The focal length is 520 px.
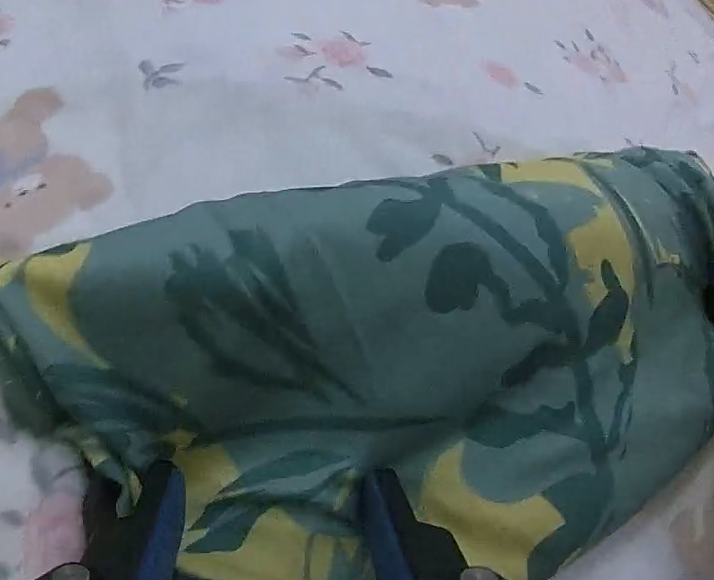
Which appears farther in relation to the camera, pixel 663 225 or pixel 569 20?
pixel 569 20

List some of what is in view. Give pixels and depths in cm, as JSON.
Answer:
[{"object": "floral bed sheet", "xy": [182, 64], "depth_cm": 17.2}, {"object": "pants", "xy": [350, 336], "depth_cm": 10.9}]

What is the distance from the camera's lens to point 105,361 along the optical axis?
9.7 cm

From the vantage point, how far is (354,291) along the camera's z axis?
4.31 inches

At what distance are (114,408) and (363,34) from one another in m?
0.184

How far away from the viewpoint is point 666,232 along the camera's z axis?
0.522 ft

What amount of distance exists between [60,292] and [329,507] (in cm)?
7.4

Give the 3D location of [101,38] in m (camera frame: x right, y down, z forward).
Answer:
(-0.093, -0.101, 0.165)

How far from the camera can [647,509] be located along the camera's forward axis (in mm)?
162

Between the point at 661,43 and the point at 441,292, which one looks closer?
the point at 441,292

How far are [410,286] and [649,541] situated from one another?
0.476ft

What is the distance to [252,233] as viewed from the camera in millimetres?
106

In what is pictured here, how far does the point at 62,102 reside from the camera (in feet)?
0.481

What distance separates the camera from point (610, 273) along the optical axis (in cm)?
14.2

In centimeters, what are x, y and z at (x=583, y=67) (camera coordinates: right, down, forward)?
(14.2, -13.7, 27.3)

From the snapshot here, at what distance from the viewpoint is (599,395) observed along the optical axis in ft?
0.452

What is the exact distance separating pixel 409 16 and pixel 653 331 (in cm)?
17.8

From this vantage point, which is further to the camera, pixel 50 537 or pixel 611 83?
pixel 611 83
